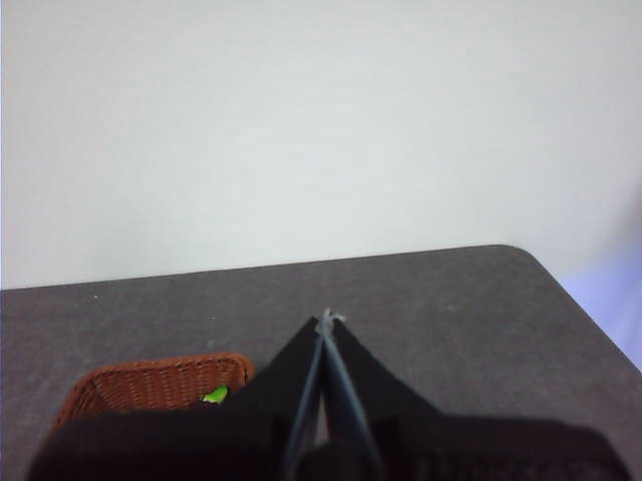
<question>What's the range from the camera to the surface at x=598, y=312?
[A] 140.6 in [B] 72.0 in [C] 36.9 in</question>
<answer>C</answer>
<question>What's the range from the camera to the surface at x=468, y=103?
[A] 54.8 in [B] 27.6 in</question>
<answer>B</answer>
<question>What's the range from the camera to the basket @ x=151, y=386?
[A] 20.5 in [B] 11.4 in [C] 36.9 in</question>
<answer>A</answer>
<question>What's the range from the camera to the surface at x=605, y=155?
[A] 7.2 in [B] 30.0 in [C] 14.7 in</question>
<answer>B</answer>
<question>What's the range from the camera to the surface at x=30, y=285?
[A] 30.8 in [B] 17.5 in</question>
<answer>A</answer>
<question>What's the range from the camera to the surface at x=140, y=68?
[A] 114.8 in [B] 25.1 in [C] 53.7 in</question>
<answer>B</answer>
